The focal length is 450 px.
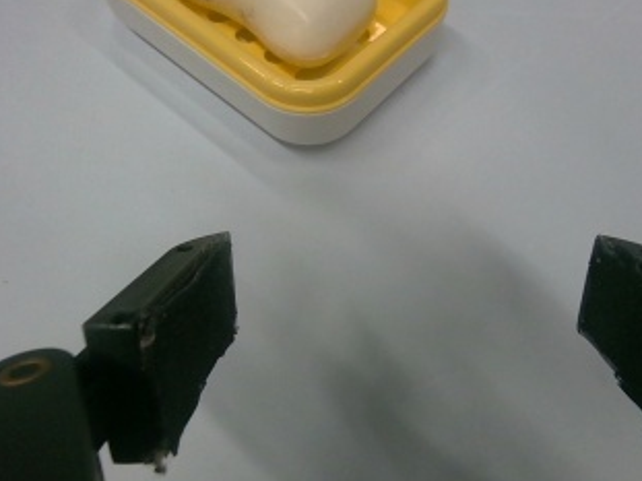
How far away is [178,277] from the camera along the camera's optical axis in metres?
0.078

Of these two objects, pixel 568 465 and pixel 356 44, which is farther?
pixel 356 44

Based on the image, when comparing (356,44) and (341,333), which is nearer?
(341,333)

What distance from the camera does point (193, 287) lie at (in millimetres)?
79

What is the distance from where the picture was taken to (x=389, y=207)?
0.173 metres

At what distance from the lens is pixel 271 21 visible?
0.539 ft

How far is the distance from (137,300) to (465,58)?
19.0cm

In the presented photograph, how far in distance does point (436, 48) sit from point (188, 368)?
0.616 feet

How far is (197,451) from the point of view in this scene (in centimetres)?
14.0

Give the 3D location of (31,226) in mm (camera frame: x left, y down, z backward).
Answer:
(103, -5, -171)

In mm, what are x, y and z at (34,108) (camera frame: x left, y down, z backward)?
(116, -54, -192)

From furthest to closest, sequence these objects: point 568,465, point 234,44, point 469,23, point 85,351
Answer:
point 469,23
point 234,44
point 568,465
point 85,351

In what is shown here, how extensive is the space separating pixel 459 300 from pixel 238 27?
137 mm

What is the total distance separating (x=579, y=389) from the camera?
14.5 cm

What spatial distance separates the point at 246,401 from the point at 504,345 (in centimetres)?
8.9

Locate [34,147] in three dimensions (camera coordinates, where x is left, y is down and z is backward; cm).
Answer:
(11.1, -3.6, -18.5)

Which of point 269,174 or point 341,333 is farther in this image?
point 269,174

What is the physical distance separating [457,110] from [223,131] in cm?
10.0

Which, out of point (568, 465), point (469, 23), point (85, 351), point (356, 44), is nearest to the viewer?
point (85, 351)

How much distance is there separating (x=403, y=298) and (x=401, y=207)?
0.120 ft

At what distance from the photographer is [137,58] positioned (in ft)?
0.667

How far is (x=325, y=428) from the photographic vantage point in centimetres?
14.2

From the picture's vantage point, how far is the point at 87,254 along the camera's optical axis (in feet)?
0.545
